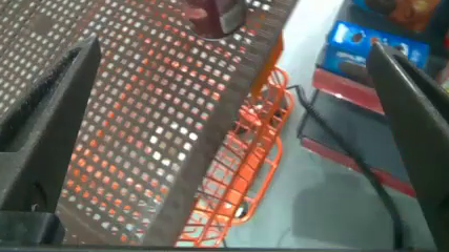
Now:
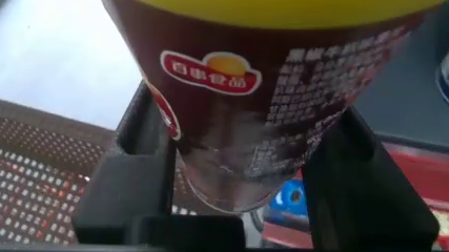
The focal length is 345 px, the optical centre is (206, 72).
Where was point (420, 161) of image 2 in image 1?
out of view
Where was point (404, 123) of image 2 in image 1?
out of view
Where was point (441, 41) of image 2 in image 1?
out of view
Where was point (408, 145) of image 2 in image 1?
out of view
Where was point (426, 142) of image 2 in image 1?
out of view
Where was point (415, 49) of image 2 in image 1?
out of view
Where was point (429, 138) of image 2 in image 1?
out of view
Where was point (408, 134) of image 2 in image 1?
out of view
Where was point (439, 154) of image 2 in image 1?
out of view
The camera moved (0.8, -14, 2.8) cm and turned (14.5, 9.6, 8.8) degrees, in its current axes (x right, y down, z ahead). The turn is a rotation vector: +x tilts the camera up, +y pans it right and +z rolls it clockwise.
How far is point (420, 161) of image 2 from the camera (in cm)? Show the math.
In image 1: out of view, so can't triangulate
Estimated depth ≈ 23.2 cm
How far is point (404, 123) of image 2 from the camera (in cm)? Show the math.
In image 1: out of view, so can't triangulate
Estimated depth ≈ 24.5 cm
